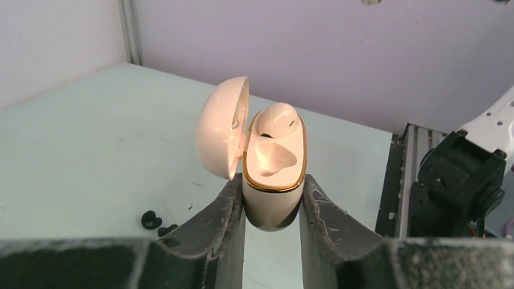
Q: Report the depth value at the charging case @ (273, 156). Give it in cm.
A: approx. 11.9 cm
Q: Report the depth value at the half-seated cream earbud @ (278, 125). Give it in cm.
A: approx. 12.6 cm
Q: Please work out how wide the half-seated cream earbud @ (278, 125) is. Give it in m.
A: approx. 0.016 m
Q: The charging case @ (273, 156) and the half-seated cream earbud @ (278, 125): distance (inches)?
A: approx. 0.5 in
